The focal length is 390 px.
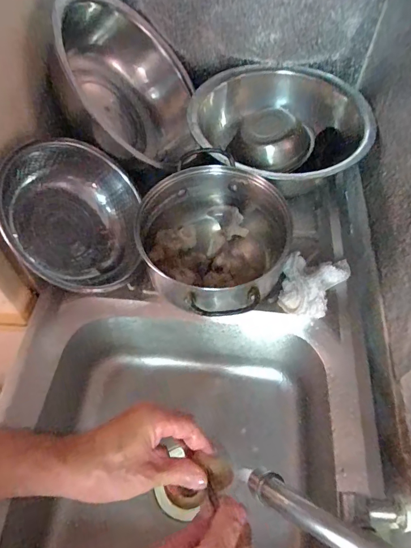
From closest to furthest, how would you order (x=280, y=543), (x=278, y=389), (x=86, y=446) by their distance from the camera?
(x=86, y=446) < (x=280, y=543) < (x=278, y=389)

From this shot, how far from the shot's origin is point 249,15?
751 mm

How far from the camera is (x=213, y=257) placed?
0.603m

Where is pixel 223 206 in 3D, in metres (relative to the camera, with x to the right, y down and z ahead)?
(0.031, -0.116, 0.668)

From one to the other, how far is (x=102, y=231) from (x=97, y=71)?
1.041 ft

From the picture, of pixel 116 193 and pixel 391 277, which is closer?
pixel 391 277

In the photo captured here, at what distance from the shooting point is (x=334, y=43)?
30.70 inches

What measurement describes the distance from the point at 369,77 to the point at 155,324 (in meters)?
0.691

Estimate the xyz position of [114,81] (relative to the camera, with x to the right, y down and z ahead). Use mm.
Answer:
(-176, -372, 748)

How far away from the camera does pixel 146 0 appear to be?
73.1cm

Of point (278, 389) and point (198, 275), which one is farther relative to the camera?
point (278, 389)

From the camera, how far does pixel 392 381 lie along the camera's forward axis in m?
0.538

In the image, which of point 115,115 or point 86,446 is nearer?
point 86,446

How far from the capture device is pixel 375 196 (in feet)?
2.176

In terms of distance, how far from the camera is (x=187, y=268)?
0.604 meters

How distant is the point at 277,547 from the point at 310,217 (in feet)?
1.745

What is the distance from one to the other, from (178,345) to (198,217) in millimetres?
231

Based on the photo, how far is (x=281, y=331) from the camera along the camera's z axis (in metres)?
0.612

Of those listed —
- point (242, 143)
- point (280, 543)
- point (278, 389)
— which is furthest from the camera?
point (242, 143)

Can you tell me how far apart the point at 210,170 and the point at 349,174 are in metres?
0.343

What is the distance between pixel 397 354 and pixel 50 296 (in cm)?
52.1

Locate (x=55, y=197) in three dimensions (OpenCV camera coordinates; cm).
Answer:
(-24.3, -12.3, 62.7)

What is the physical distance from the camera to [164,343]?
707mm
